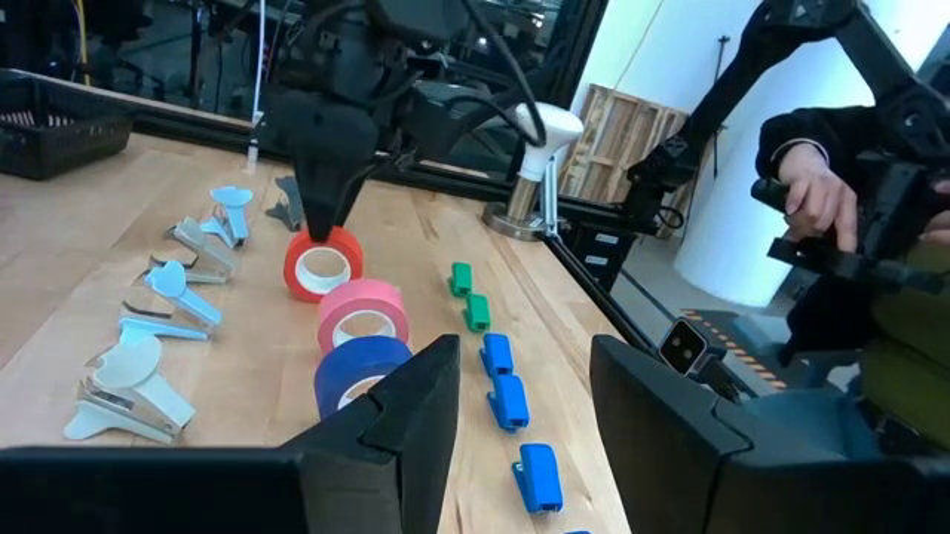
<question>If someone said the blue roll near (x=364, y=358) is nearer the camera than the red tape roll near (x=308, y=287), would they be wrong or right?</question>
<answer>Right</answer>
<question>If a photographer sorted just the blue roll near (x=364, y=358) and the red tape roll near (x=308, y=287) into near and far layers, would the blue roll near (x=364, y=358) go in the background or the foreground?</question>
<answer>The foreground</answer>
